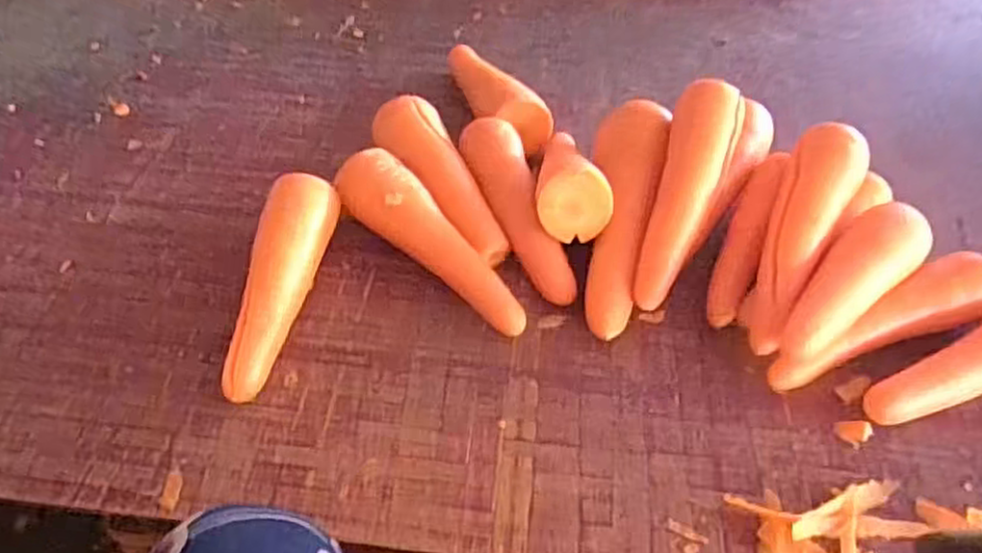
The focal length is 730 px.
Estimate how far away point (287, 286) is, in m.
0.51
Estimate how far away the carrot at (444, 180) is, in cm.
61.4
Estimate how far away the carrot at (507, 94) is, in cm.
71.3
